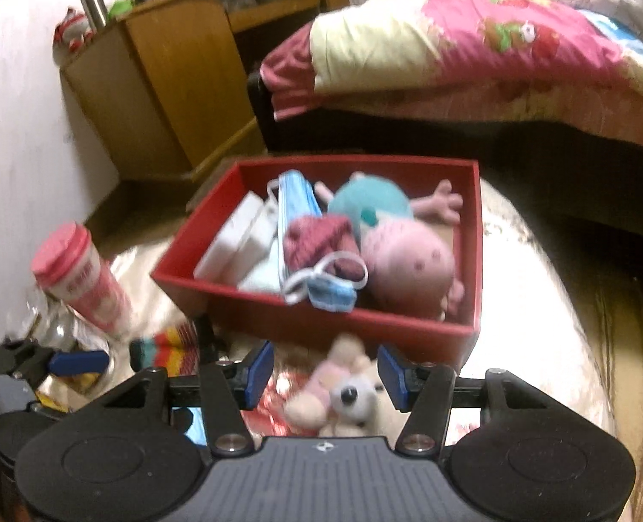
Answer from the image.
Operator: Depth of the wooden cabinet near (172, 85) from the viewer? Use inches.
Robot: 26.1 in
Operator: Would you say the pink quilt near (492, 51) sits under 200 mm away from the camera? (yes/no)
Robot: No
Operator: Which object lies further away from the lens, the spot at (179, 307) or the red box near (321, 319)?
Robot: The spot at (179, 307)
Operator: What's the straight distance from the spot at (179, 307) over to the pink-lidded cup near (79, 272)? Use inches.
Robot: 4.5 in
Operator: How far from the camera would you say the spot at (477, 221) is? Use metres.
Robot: 0.222 m
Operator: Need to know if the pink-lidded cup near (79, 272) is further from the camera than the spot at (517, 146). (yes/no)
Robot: No
